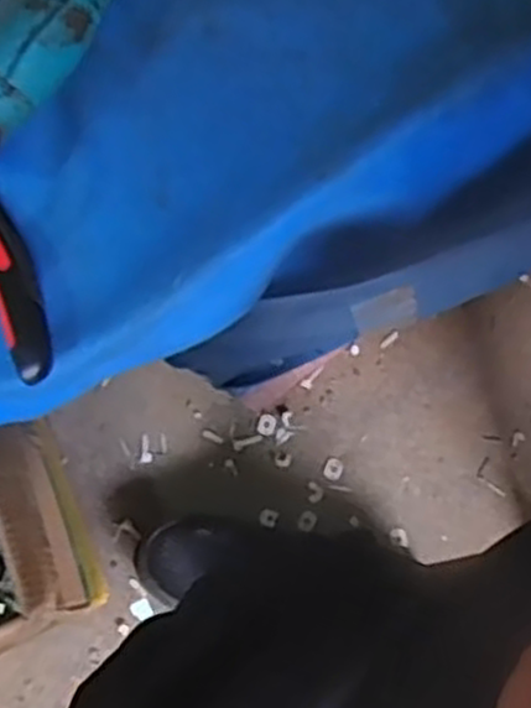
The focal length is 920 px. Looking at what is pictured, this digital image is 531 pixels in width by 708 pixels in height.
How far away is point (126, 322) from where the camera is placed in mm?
310

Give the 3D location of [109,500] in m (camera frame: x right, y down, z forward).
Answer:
(-0.153, 0.146, 0.941)

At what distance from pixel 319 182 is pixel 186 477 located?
66.0cm

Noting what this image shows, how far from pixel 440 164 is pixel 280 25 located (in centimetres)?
7.4

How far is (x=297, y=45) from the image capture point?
12.40 inches

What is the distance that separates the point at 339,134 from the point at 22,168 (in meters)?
0.11

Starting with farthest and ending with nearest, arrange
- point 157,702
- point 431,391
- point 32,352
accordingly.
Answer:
point 431,391 > point 157,702 > point 32,352

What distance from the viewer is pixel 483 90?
0.31 metres

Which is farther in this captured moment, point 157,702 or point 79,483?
point 79,483

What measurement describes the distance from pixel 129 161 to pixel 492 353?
661mm

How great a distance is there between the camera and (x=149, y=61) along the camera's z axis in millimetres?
319

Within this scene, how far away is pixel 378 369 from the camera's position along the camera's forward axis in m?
0.92

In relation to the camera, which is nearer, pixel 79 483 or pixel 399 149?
pixel 399 149

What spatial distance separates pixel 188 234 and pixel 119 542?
675mm

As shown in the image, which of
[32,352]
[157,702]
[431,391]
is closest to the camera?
[32,352]

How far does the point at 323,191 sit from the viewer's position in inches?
12.15

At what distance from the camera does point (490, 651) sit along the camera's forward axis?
0.35 m

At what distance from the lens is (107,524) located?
0.94 meters

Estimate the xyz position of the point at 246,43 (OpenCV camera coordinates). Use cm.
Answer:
(-0.6, -10.6, 31.6)

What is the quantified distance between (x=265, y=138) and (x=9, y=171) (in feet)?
0.28

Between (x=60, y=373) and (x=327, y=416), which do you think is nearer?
(x=60, y=373)

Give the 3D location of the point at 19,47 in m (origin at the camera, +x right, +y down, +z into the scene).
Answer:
(-0.075, -0.095, 0.295)

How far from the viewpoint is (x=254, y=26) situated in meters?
0.32
